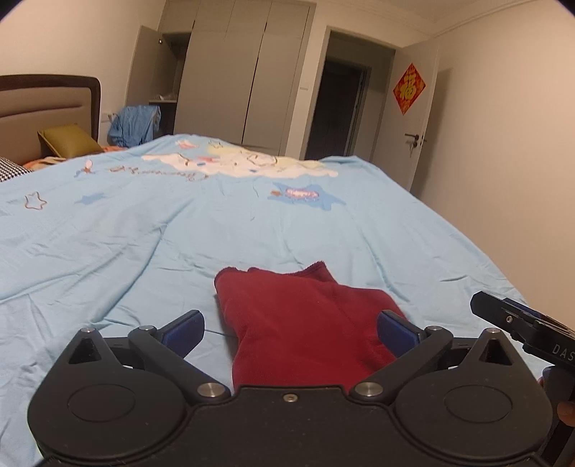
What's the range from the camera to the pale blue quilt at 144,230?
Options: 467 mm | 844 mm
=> 467 mm
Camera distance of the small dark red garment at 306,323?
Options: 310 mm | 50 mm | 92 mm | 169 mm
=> 310 mm
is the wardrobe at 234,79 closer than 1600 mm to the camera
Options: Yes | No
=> No
